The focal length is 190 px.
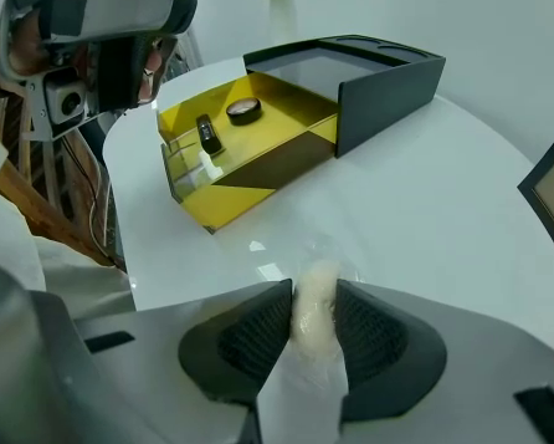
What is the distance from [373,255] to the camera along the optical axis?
129 mm

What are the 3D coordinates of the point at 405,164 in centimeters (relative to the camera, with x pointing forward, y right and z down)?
(16.1, 13.5, -5.8)

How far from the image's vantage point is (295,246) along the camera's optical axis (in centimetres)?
14.7

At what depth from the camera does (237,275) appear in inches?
5.74

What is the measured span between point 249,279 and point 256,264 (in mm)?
12

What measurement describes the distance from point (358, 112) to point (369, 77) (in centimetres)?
3.4

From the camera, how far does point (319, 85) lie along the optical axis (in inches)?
6.02

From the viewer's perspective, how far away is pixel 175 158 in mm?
213

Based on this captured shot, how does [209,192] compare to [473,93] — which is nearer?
[209,192]

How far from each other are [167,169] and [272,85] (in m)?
0.239

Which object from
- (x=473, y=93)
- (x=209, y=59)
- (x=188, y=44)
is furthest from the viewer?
(x=188, y=44)

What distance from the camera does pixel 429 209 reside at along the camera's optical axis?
0.133 m

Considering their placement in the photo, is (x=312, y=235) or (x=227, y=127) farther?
(x=227, y=127)

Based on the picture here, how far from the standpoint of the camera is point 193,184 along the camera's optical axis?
0.200 m

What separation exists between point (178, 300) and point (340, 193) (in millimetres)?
164

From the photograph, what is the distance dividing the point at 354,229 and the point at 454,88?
36.2 centimetres

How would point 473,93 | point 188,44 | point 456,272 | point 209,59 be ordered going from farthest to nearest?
point 188,44 → point 209,59 → point 473,93 → point 456,272

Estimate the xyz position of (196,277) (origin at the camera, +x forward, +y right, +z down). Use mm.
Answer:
(151, -65, 46)

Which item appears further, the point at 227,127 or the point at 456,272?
the point at 227,127

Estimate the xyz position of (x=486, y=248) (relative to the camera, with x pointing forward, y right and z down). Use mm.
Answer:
(102, 176, 32)

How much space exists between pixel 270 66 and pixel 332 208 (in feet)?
0.722

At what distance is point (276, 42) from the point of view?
14.23 inches

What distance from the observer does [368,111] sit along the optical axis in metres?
0.152
